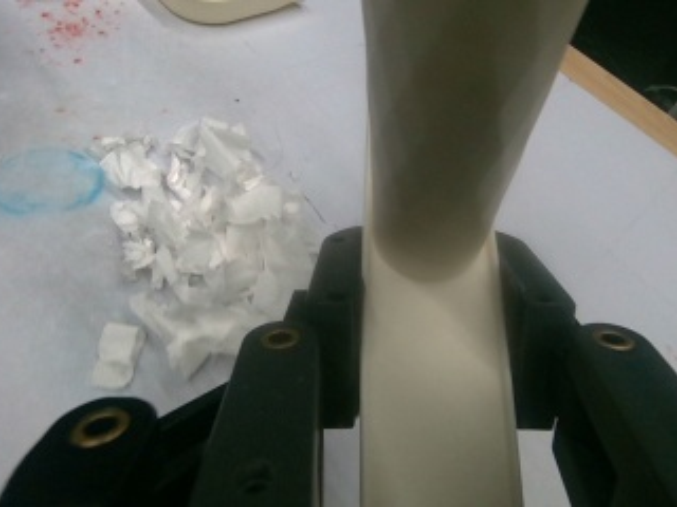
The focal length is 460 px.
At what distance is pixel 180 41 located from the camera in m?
0.32

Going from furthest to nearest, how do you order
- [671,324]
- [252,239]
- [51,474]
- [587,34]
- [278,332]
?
[587,34]
[671,324]
[252,239]
[278,332]
[51,474]

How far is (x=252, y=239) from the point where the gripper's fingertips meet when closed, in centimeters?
13.8

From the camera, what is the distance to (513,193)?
294 millimetres

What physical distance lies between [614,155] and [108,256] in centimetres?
34.9

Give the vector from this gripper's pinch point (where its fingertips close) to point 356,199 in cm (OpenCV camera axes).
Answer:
(-0.9, -3.8, 15.7)

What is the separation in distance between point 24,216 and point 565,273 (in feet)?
0.94

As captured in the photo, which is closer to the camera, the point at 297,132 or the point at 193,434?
the point at 193,434

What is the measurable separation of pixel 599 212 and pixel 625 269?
0.151 ft

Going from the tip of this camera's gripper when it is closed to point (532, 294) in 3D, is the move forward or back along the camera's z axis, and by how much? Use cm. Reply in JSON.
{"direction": "back", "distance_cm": 3.3}

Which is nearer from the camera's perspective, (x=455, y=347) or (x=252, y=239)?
(x=455, y=347)

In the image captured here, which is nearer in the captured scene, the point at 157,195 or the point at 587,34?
the point at 157,195

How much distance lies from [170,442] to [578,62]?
50.8 centimetres

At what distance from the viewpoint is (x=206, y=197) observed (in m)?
0.25

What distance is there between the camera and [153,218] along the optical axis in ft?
0.76

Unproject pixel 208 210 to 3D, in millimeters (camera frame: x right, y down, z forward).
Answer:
(-66, -22, 242)

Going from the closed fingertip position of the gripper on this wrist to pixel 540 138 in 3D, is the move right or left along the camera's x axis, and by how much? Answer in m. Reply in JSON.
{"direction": "right", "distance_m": 0.132}

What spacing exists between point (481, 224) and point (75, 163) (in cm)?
23.8

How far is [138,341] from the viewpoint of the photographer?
0.20 metres

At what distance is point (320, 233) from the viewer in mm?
249

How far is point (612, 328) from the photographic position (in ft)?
0.23

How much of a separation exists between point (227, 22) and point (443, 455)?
347 millimetres

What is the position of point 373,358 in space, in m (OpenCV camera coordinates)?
(0.006, 0.019, 0.083)

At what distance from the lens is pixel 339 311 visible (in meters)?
0.08

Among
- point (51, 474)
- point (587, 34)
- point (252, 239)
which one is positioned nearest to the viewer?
point (51, 474)

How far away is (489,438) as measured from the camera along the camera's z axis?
0.242 feet

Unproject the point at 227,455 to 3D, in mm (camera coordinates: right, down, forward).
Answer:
(-12, 22, 52)
